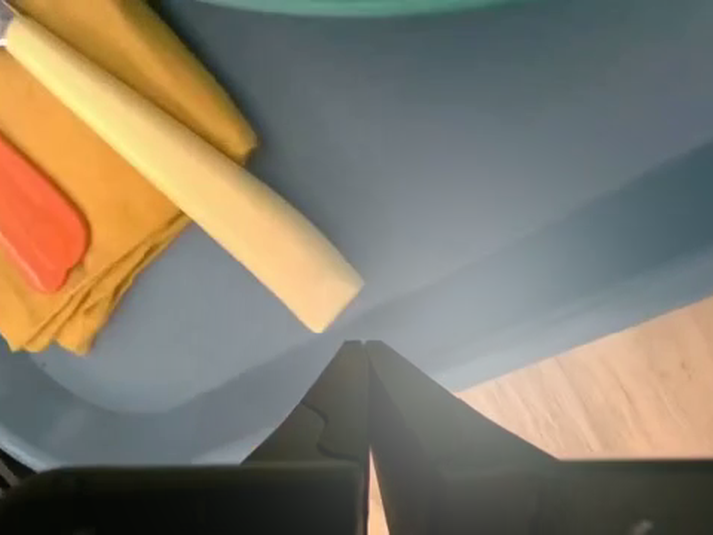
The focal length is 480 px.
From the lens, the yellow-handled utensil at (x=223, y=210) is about 116 millimeters away.
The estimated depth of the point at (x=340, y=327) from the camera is 138 millimeters.
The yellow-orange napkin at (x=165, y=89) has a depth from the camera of 113 millimeters.
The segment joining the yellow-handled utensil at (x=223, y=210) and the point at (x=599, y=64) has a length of 88 millimeters.
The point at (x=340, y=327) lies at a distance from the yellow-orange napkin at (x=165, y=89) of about 77 millimeters.
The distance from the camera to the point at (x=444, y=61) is 109 millimeters.
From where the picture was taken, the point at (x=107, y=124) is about 114 millimeters away.
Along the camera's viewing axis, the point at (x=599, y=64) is 104 millimeters out.
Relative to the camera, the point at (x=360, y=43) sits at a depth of 111 millimeters.
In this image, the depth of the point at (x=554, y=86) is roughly 107 millimeters.
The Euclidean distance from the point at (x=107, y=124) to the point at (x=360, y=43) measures 64 millimeters.
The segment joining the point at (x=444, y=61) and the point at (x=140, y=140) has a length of 74 millimeters.
